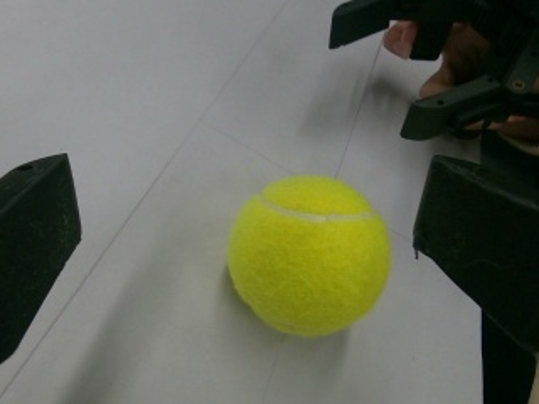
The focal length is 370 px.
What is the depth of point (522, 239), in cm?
6.6
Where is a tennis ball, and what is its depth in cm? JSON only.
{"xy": [309, 255], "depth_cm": 12.8}
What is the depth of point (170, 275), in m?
0.17
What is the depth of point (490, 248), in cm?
7.2
